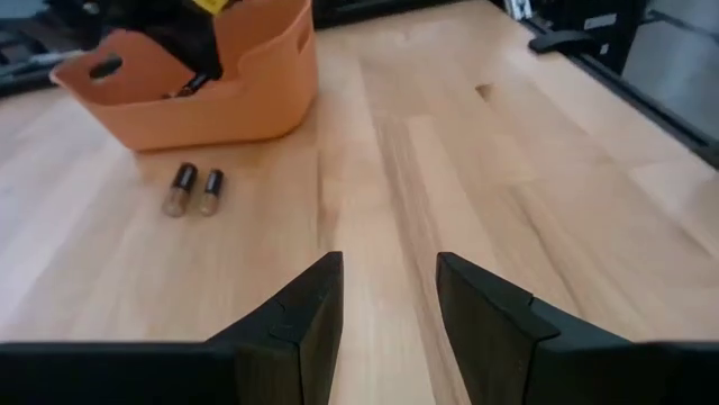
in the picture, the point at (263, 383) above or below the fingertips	below
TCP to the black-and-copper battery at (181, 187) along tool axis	15 centimeters
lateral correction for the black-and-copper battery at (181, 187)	left
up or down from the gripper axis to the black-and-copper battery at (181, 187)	down
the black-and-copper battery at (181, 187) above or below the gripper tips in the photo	above
